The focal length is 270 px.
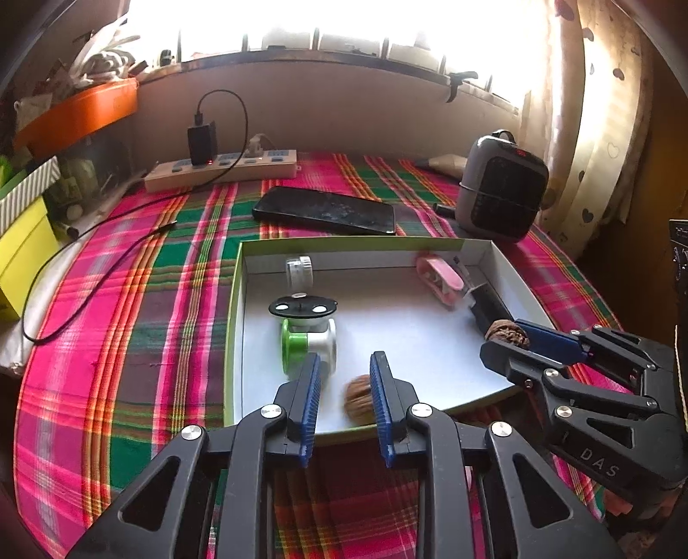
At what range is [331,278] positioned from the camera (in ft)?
0.749

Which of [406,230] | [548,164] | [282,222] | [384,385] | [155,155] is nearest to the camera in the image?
[384,385]

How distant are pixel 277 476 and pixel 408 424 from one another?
94 mm

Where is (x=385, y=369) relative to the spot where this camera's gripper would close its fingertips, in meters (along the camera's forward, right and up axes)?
(-0.025, 0.017, 0.003)

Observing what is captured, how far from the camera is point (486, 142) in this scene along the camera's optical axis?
0.245 metres

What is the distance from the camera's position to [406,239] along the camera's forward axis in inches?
8.92

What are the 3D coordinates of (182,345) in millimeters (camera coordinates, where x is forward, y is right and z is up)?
(165, -118, -39)

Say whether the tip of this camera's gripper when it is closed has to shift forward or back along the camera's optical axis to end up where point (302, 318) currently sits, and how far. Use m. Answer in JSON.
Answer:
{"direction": "forward", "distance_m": 0.033}

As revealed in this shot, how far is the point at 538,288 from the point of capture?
0.267m

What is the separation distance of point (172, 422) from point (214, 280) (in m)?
0.126

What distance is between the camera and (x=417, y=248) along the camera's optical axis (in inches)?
9.27

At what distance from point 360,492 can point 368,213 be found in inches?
10.82

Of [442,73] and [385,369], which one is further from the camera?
[442,73]

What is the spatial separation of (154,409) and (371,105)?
0.588 metres

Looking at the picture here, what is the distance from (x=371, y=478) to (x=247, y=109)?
58.1 cm

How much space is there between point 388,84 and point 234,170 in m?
0.362

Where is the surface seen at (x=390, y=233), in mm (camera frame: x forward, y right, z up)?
(277, 50, 63)

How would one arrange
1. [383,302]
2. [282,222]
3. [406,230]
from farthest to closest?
1. [406,230]
2. [282,222]
3. [383,302]

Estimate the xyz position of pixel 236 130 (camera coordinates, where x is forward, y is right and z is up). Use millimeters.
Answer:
(427, -216, 324)

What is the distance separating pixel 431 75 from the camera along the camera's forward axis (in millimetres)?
409

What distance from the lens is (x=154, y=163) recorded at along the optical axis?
1.350 ft

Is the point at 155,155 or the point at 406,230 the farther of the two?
the point at 155,155

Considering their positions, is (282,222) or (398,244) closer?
(398,244)

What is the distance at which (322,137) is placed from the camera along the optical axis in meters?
0.478

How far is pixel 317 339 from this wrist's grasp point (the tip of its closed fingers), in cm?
2.7

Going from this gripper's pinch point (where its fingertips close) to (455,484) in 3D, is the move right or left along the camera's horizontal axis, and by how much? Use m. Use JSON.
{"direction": "right", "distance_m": 0.027}

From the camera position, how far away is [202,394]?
0.475ft
